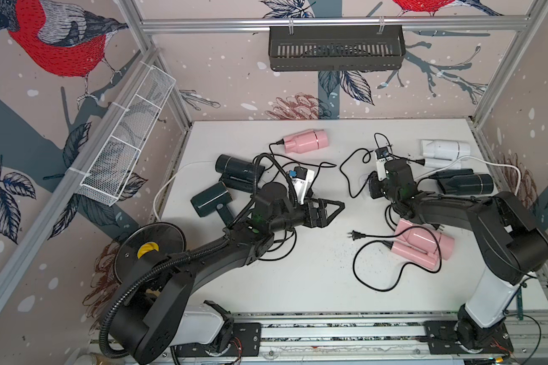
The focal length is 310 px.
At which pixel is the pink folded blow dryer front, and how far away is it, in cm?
(422, 246), 86.2 cm
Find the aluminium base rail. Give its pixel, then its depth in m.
(323, 335), 0.762 m
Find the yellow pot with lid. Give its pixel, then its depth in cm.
(144, 247), 75.5 cm
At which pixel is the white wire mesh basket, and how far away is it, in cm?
(152, 89), 105.1 cm
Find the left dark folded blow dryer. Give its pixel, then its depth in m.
(242, 175), 1.012 m
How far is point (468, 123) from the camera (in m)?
1.23
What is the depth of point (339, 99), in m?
1.21
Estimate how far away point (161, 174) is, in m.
1.12
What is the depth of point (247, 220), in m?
0.69
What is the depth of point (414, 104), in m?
1.23
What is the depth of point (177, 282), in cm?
43.5
